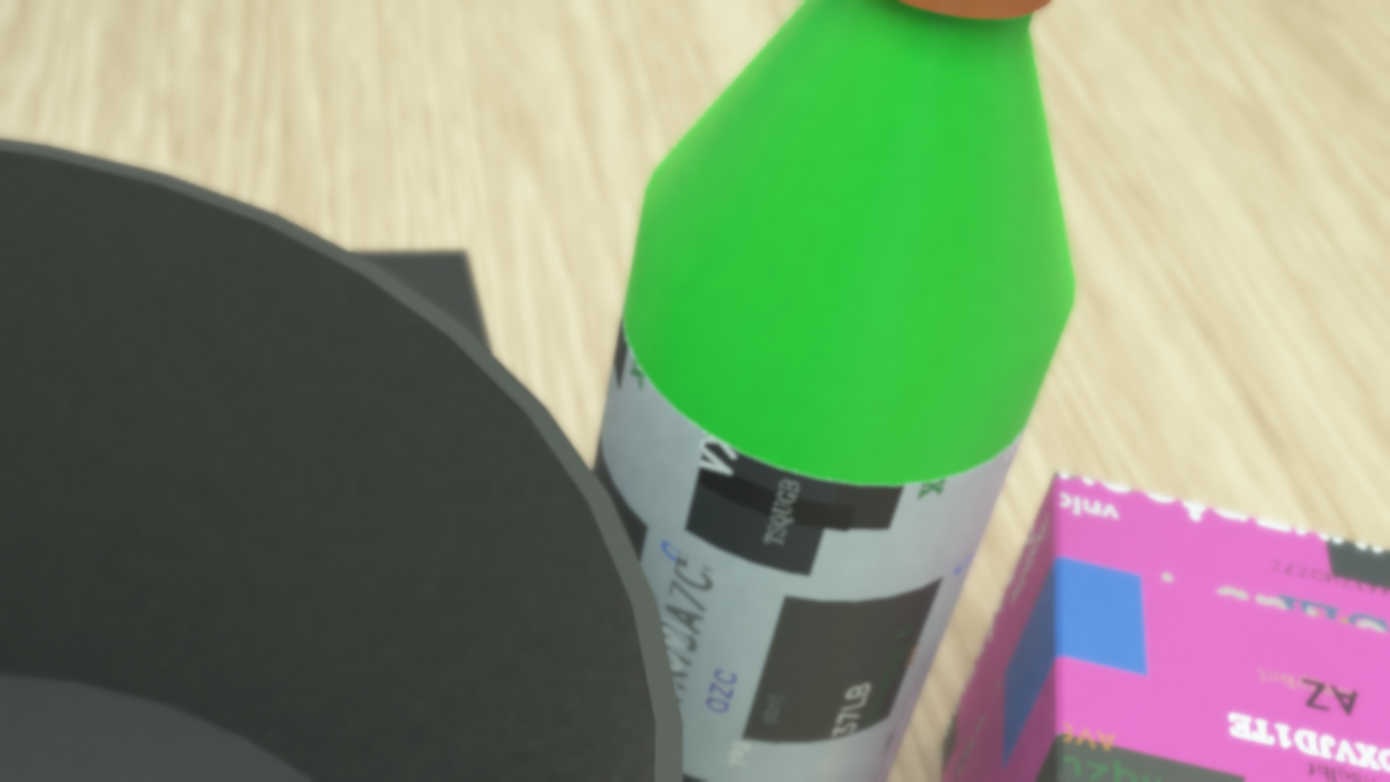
further back: the surface at (x=709, y=580) or the surface at (x=893, y=117) = The surface at (x=709, y=580).
the surface at (x=302, y=345) depth estimate = 24.9 cm.
lens-to-surface at (x=1359, y=578) distance = 28.7 cm.
measured depth of the surface at (x=477, y=645) = 24.9 cm.
distance the surface at (x=337, y=456) to the surface at (x=1359, y=578) = 16.7 cm.
